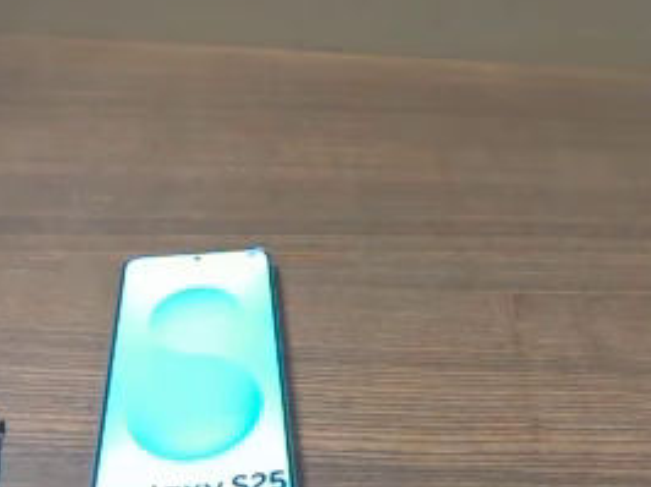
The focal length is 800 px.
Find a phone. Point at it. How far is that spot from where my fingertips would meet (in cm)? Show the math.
Where the fingertips would meet: at (374, 430), depth ~ 9.5 cm
Phone: at (194, 456), depth ~ 28.1 cm
Ahead = object depth - fingertip depth = 28.1 - 9.5 = 18.6 cm
Right of the fingertips ~ -6.6 cm
Down from the fingertips ~ 7.5 cm
Distance = sqrt(ahead**2 + right**2 + down**2) = sqrt(18.6**2 + (-6.6)**2 + 7.5**2) = 21.1 cm
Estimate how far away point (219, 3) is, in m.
0.602
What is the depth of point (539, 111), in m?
0.559
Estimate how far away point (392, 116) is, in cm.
53.7
